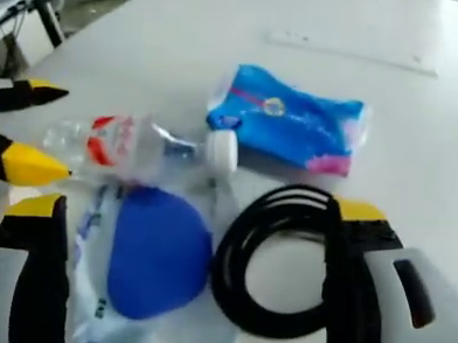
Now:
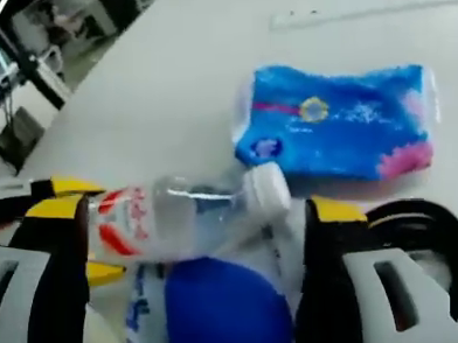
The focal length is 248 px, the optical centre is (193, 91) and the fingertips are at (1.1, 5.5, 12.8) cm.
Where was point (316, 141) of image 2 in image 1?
[268, 129]
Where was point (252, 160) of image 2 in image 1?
[217, 127]
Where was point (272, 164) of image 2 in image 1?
[232, 134]
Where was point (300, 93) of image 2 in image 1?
[268, 92]
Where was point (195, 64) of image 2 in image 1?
[193, 45]
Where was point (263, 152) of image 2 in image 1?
[226, 123]
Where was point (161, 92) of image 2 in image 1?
[158, 58]
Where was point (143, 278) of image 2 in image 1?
[103, 196]
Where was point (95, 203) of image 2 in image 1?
[88, 121]
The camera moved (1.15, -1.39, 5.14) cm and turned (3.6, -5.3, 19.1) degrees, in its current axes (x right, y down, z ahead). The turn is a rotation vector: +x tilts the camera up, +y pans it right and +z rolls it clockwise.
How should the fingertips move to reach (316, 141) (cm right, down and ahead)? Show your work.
Same point in image 1: (268, 129)
Lens distortion: too large to triangulate
Estimated depth ≈ 14.1 cm
Right of the camera ≈ 7.8 cm
Down from the camera ≈ 3.2 cm
From the fingertips = (right, down, depth) − fingertips = (7.8, 3.2, 14.1) − (1.1, 5.5, 12.8) = (6.7, -2.3, 1.3) cm
Between the fingers? no
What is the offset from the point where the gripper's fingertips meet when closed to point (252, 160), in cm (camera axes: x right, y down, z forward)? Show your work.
Same point in image 1: (217, 127)
Lens distortion: too large to triangulate
Estimated depth ≈ 14.8 cm
Right of the camera ≈ 3.7 cm
Down from the camera ≈ 4.3 cm
From the fingertips = (right, down, depth) − fingertips = (3.7, 4.3, 14.8) − (1.1, 5.5, 12.8) = (2.6, -1.2, 2.0) cm
Between the fingers? no
